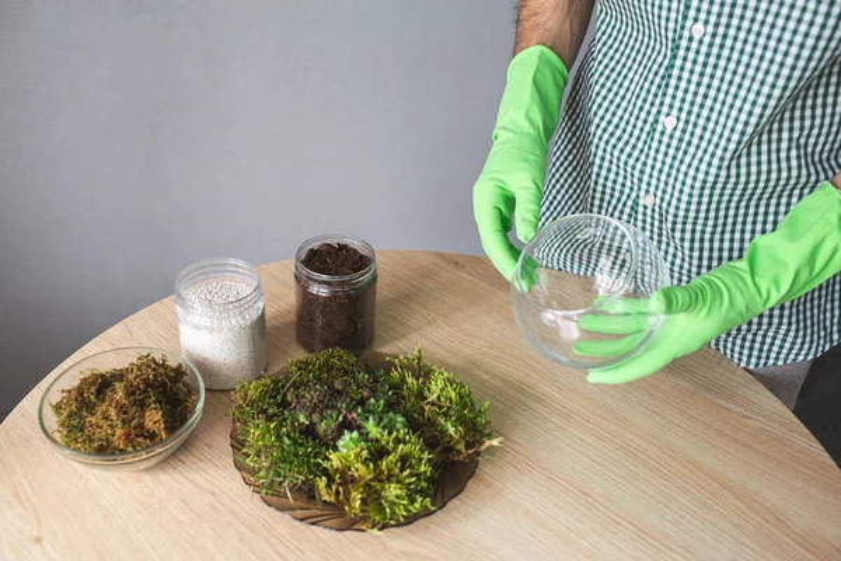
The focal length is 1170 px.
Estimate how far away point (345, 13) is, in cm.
142.5
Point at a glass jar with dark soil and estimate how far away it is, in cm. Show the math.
Pixel: (335, 293)
Opposite edges: (335, 236), (335, 347)
Size in pixels = 347 - 236 = 111 px
True size ≈ 10.2 cm
Distance = focal length * true size / size in pixels = 1170 * 10.2 / 111 = 107.5 cm
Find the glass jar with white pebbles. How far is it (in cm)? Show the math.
Pixel: (222, 321)
Opposite edges: (212, 260), (233, 387)
Size in pixels = sqrt((233 - 212)^2 + (387 - 260)^2) = 129 px
True size ≈ 11.5 cm
Distance = focal length * true size / size in pixels = 1170 * 11.5 / 129 = 104.3 cm
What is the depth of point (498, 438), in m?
1.008
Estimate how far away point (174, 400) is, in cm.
98.1
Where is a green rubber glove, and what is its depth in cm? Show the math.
Pixel: (519, 154)
Opposite edges: (496, 267), (541, 45)
Size in pixels = sqrt((541 - 496)^2 + (267 - 45)^2) = 227 px
True size ≈ 22.2 cm
Distance = focal length * true size / size in pixels = 1170 * 22.2 / 227 = 114.4 cm
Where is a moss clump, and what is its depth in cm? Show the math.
Pixel: (359, 434)
Opposite edges: (238, 431), (496, 442)
Size in pixels = sqrt((496 - 238)^2 + (442 - 431)^2) = 258 px
True size ≈ 21.5 cm
Distance = focal length * true size / size in pixels = 1170 * 21.5 / 258 = 97.5 cm
